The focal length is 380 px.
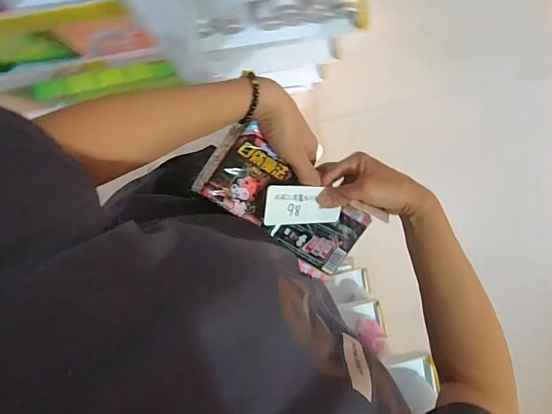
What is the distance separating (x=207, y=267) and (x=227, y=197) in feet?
0.555

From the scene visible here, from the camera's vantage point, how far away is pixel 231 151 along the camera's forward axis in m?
0.397

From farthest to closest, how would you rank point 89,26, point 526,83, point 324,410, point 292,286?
point 526,83 > point 89,26 > point 292,286 > point 324,410

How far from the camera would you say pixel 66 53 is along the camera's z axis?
0.787 metres

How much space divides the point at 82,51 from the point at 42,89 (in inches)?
8.28

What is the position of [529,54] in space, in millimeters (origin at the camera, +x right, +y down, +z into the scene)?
(1177, -706, 1770)

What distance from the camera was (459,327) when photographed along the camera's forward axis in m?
0.397

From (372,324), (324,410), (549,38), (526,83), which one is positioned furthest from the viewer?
(526,83)

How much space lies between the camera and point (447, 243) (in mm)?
411

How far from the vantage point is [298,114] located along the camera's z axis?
0.397m

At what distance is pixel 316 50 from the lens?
1.164 m

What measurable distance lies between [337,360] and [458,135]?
240.3 centimetres

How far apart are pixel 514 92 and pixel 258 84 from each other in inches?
80.40

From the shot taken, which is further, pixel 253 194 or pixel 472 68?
pixel 472 68

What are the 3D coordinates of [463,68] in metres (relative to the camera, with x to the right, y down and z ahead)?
(1.011, -0.750, 2.064)

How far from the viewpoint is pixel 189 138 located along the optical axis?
0.380 meters

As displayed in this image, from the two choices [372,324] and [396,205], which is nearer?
[396,205]

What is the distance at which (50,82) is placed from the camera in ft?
2.977

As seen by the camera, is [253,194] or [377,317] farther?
[377,317]

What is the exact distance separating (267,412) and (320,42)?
3.723 ft

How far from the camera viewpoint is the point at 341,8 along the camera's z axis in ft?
2.141

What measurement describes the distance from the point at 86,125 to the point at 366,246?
1197 millimetres

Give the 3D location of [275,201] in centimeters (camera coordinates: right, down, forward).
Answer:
(-0.1, -0.6, 40.0)
